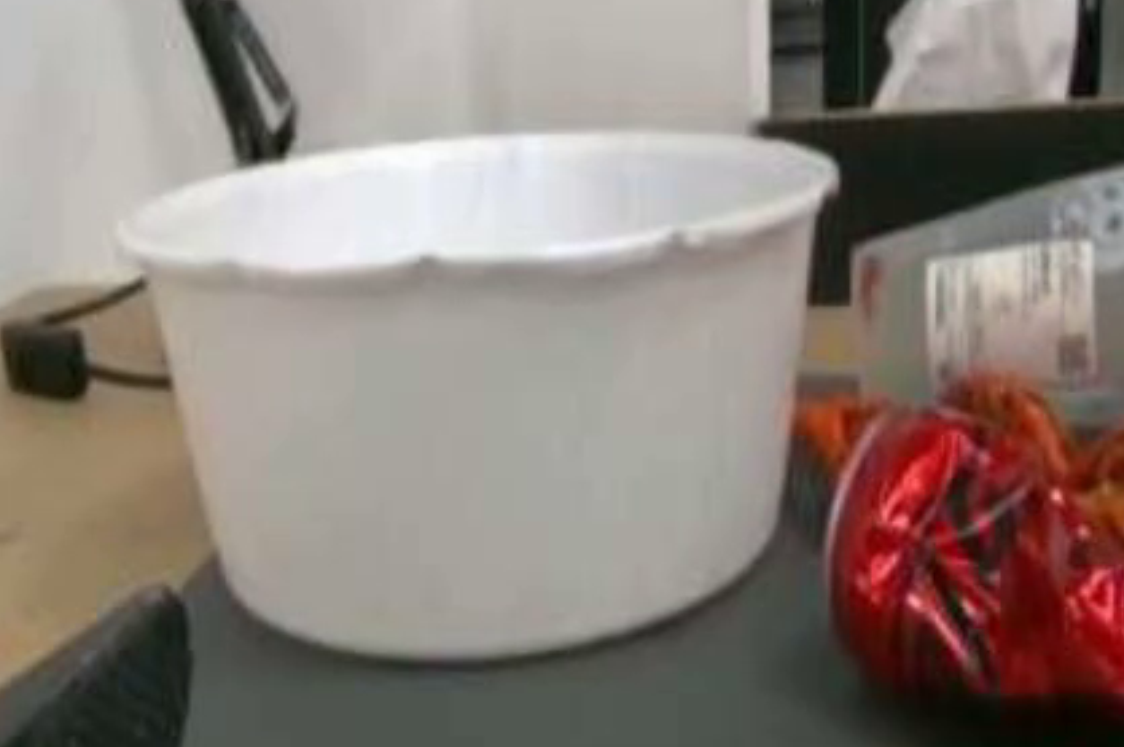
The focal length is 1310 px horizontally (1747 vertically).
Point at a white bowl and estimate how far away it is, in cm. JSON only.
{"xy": [482, 372], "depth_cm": 33.1}
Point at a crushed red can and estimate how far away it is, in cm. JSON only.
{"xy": [977, 581], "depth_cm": 30.2}
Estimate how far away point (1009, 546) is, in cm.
29.5
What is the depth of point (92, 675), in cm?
9.8
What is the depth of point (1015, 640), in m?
0.288
